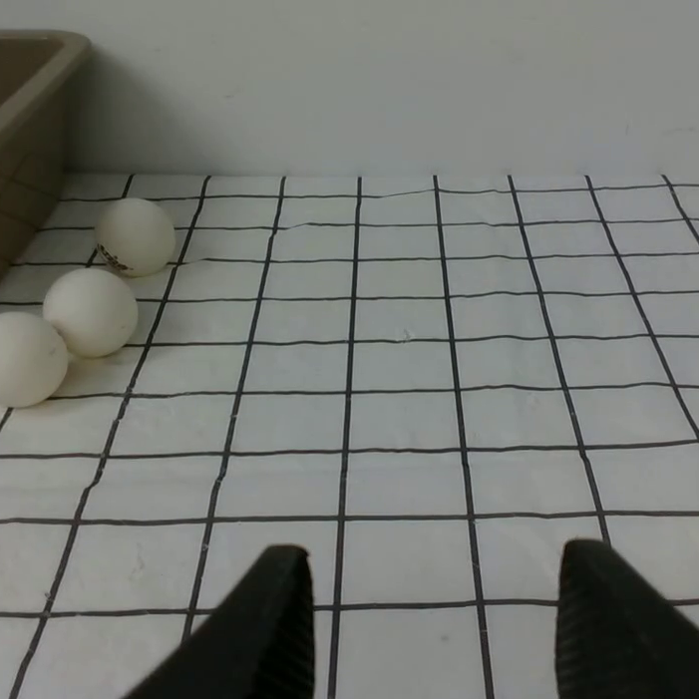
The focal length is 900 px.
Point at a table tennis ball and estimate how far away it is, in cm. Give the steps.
Position in the image: (135, 232)
Edges: (130, 199), (141, 276)
Size in pixels = √((141 - 130)² + (276 - 199)²) = 78 px
Physical size ≈ 4.0 cm
Depth = focal length × physical size / size in pixels = 900 × 4.0 / 78 = 46.2 cm
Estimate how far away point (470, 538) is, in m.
0.335
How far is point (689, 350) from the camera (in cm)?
43.4
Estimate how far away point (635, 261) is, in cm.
50.5
